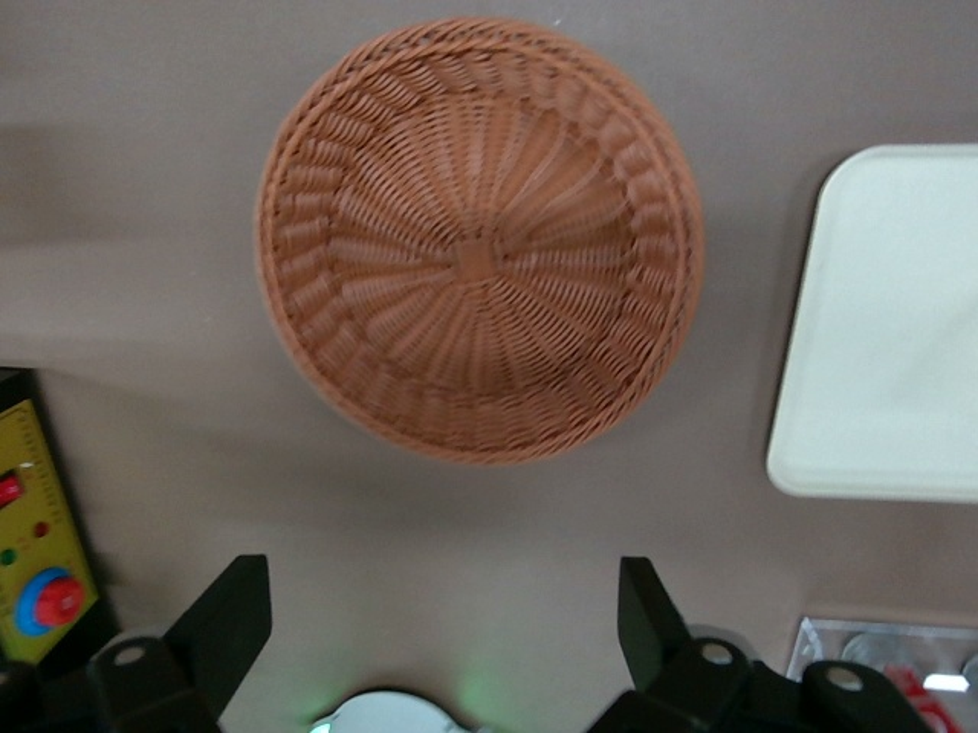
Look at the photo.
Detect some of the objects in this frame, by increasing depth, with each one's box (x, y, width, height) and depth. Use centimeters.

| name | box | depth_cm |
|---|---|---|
| brown wicker basket | [257, 18, 446, 445] | 41.5 |
| white plastic tray | [767, 145, 211, 357] | 45.1 |
| yellow control box | [0, 399, 98, 265] | 52.8 |

